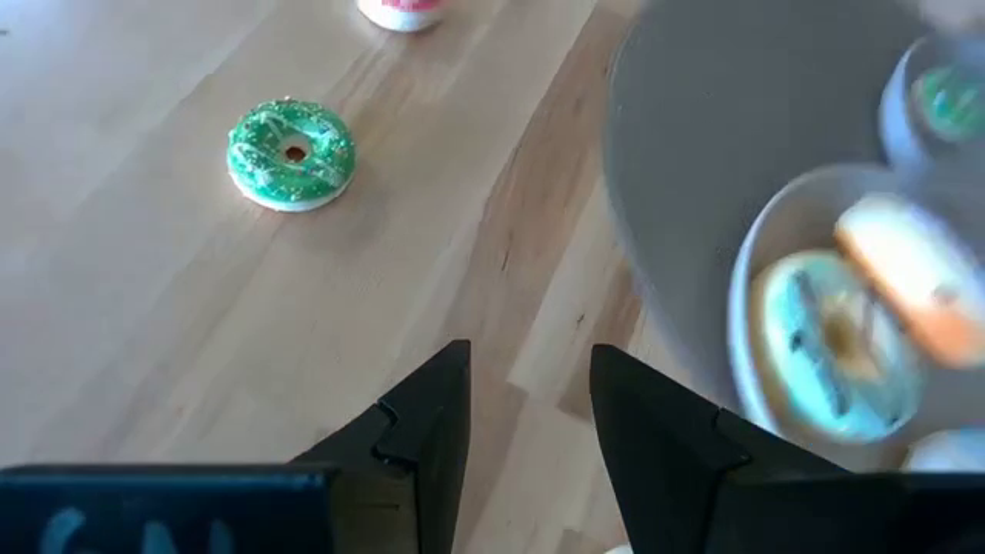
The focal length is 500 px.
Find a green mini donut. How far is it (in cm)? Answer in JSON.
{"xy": [293, 146], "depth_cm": 20.1}
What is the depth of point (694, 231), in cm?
25.0
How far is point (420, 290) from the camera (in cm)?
20.7
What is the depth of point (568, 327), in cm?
21.6
